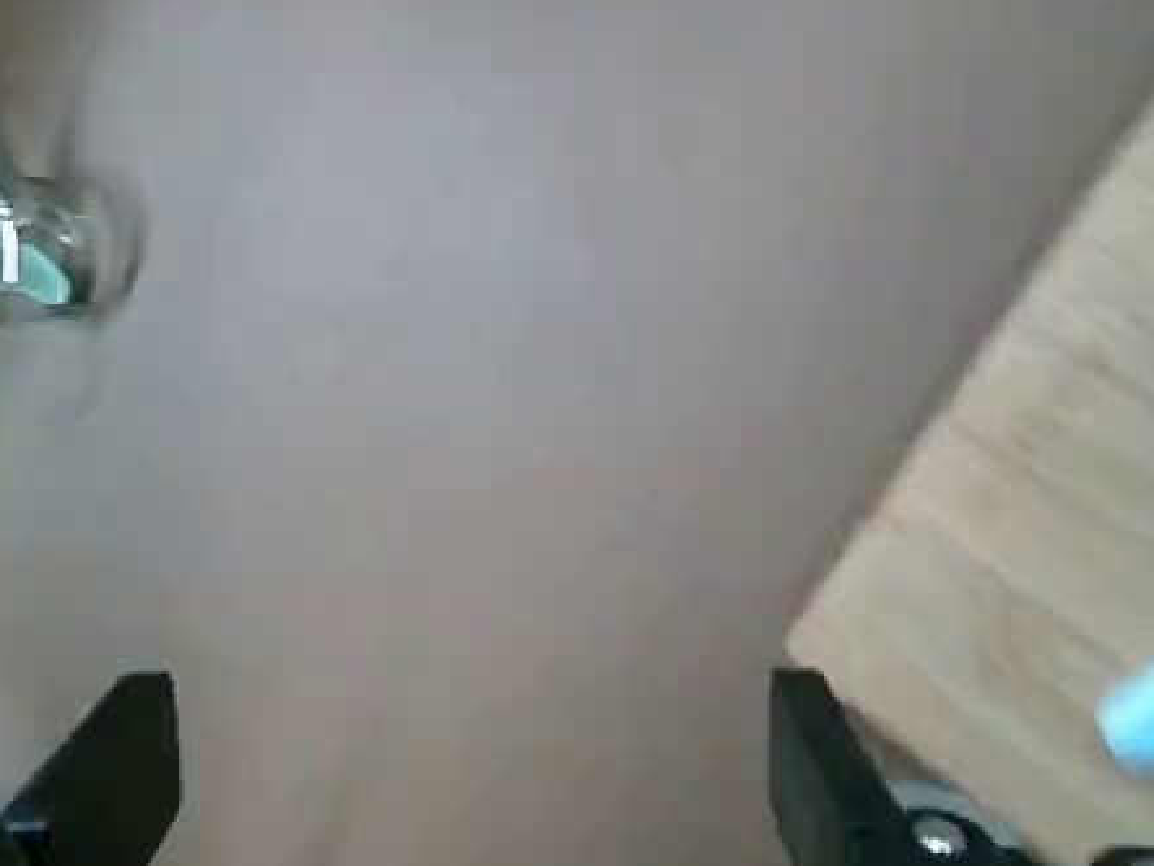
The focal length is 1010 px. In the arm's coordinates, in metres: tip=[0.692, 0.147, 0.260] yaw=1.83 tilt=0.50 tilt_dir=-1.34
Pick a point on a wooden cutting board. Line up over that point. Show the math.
Wooden cutting board: pixel (1142, 459)
Spot straight below the gripper: (836, 412)
Gap right in the image ≈ 0.097 m
Gap up in the image ≈ -0.004 m
Image right, in the arm's axes = (cos(yaw), sin(yaw)) = (cos(1.83), sin(1.83)) = (-0.256, 0.967)
Image up, in the arm's axes = (-sin(yaw), cos(yaw)) = (-0.967, -0.256)
Move = gap right * image right + gap up * image up = 0.097 * (-0.256, 0.967) + (-0.004) * (-0.967, -0.256) = (-0.021, 0.095) m
New position = tip + move = (0.692, 0.147) + (-0.021, 0.095) = (0.671, 0.242) m
Distance to move = sqrt((-0.021)^2 + 0.095^2) = 0.097 m
Lined up already (within 0.02 m)? 0.097 >= 0.02, so no
